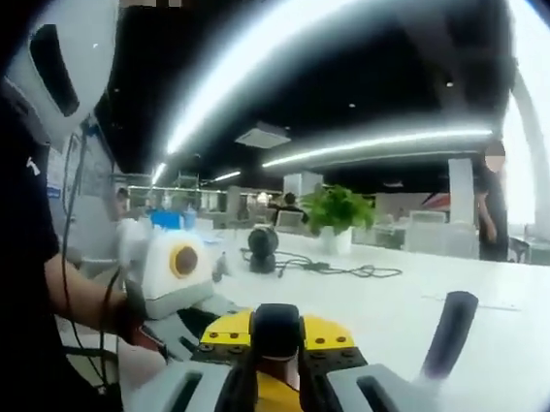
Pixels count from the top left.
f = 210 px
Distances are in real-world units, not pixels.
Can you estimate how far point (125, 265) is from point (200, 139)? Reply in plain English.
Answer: roughly 15ft
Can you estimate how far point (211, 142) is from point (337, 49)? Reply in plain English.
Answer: roughly 11ft
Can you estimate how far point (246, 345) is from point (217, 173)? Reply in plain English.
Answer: roughly 18ft
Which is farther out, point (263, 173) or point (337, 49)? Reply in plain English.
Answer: I'd go with point (263, 173).
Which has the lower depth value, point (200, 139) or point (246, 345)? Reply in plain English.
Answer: The closer one is point (246, 345).
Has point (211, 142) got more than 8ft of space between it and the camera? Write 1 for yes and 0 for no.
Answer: 1
